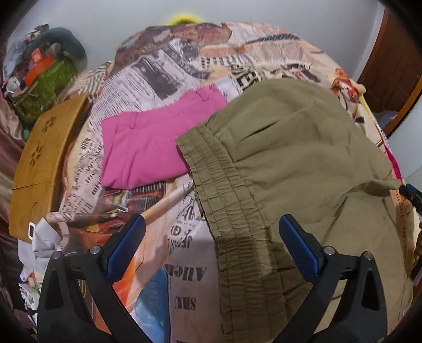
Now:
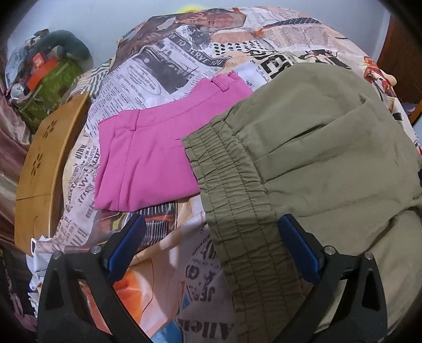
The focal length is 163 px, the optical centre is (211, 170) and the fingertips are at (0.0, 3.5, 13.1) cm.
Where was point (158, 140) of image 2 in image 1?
[153, 136]
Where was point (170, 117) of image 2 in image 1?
[162, 119]
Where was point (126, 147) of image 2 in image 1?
[126, 141]
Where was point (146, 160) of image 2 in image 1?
[144, 150]
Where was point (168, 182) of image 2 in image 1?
[161, 167]
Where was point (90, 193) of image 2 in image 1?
[95, 175]
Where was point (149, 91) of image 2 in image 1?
[145, 96]
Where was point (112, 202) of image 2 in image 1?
[115, 181]
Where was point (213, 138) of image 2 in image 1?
[199, 137]
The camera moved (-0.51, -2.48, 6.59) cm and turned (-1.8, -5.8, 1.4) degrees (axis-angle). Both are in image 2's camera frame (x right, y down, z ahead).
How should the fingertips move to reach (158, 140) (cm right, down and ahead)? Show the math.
Same point in image 1: (153, 136)
Lens distortion: too large to triangulate
Depth: about 20.5 cm
Right of the camera: about -7.1 cm
Down from the camera: about -3.9 cm
Offset = (right, down, depth) - fingertips = (-7.1, -3.9, 20.5) - (0.0, 3.5, 13.1) = (-7.1, -7.4, 7.4) cm
Between the fingers? no
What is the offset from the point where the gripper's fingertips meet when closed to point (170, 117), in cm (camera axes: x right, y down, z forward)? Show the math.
Same point in image 1: (162, 119)
Lens distortion: small
With the camera's turn undone = (162, 119) rotated by (1.8, 5.8, -1.4) degrees = (178, 116)
Shift in x = 178 - 170 = 8 px, too small to triangulate
Depth: about 23.0 cm
Right of the camera: about -6.2 cm
Down from the camera: about -7.9 cm
Offset = (right, down, depth) - fingertips = (-6.2, -7.9, 23.0) - (0.0, 3.5, 13.1) = (-6.2, -11.4, 9.9) cm
Between the fingers? no
